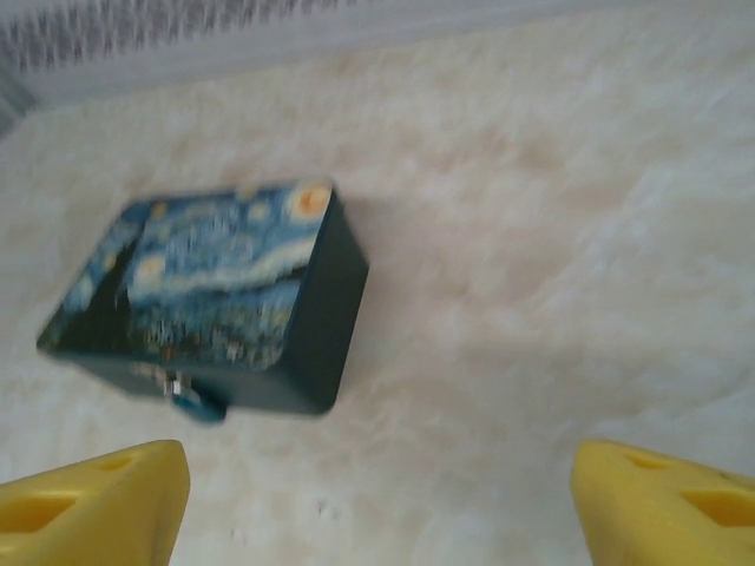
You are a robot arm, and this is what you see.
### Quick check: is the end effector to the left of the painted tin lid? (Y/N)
N

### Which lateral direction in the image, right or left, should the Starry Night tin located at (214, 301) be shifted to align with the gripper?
right

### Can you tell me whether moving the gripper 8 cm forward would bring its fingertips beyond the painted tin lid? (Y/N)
N

